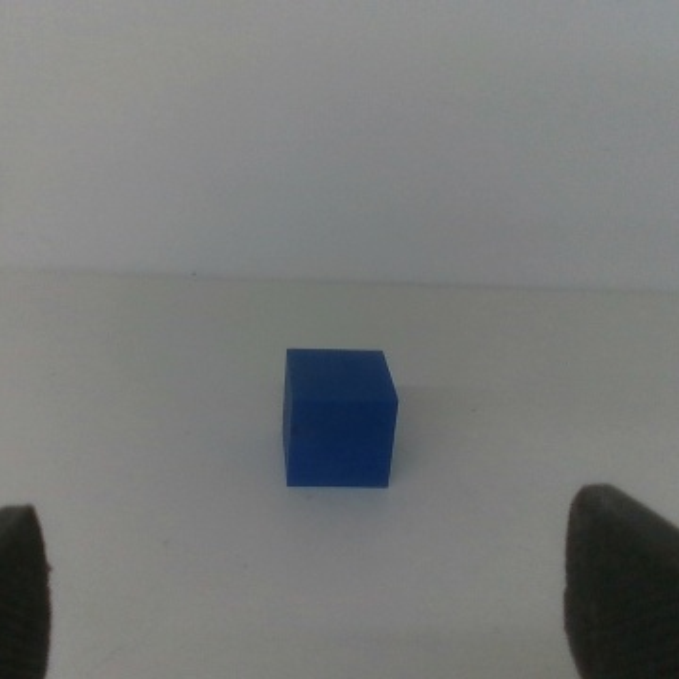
the blue cube left or right of hand = right
end effector advance needed to reach the blue cube (millimeters) = 250
